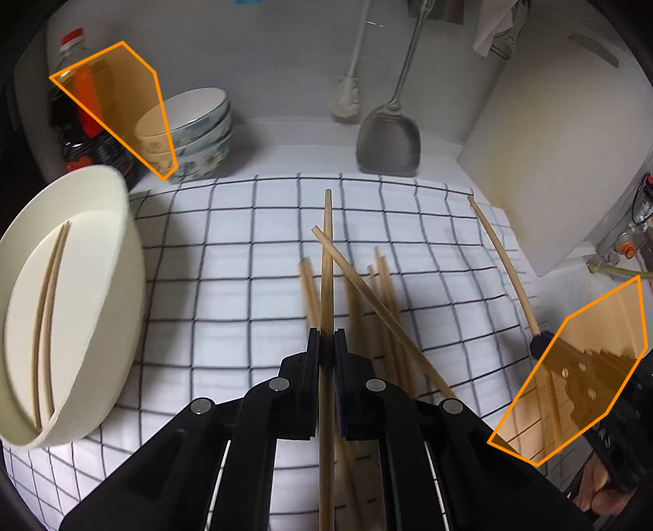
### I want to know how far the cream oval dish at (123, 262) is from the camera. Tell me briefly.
The cream oval dish at (123, 262) sits 12.5cm from the camera.

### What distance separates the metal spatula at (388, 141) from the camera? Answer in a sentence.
The distance from the camera to the metal spatula at (388, 141) is 27.7cm.

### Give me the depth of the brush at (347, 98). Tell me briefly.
The brush at (347, 98) appears at a camera distance of 28.9cm.

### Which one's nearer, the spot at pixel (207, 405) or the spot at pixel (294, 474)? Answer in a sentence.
Measured from the camera, the closer of the spot at pixel (207, 405) and the spot at pixel (294, 474) is the spot at pixel (207, 405).

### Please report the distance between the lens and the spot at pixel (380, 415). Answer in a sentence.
Along the camera's viewing axis, the spot at pixel (380, 415) is 7.0cm out.

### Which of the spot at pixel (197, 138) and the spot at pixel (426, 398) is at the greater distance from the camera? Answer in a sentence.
Given the spot at pixel (197, 138) and the spot at pixel (426, 398), the farther one from the lens is the spot at pixel (197, 138).

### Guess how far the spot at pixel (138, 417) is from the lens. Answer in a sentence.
The spot at pixel (138, 417) lies at roughly 13.0cm from the camera.

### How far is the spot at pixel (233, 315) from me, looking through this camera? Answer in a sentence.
The camera is separated from the spot at pixel (233, 315) by 19.4cm.

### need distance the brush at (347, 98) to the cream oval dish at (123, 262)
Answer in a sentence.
From the brush at (347, 98) to the cream oval dish at (123, 262) it is 33.2cm.

